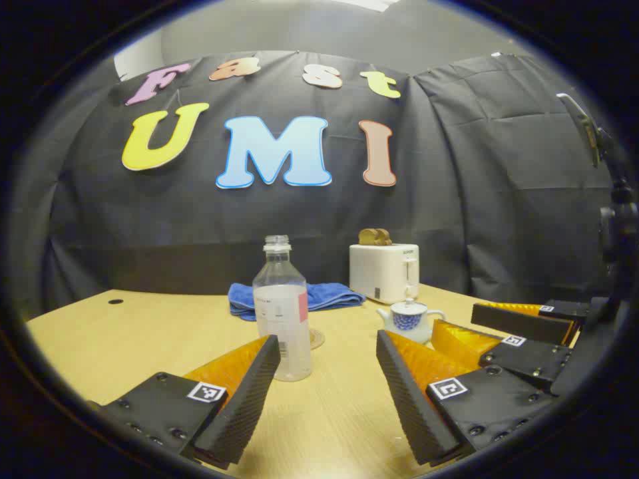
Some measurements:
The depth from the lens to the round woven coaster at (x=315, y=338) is 32 centimeters.
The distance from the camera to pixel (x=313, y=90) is 61 centimeters.
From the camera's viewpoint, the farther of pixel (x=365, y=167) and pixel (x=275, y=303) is pixel (x=365, y=167).
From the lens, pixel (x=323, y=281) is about 63 centimeters away.
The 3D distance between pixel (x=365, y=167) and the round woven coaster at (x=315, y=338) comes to 60 centimeters.
